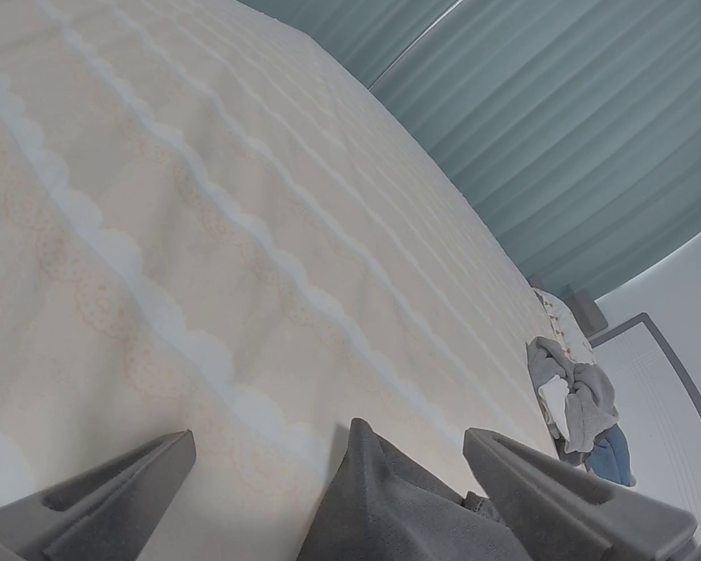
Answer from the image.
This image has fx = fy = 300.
point (367, 336) depth (from camera): 185 millimetres
shallower of point (162, 357) and point (460, 273): point (162, 357)
depth of point (167, 389): 87 millimetres
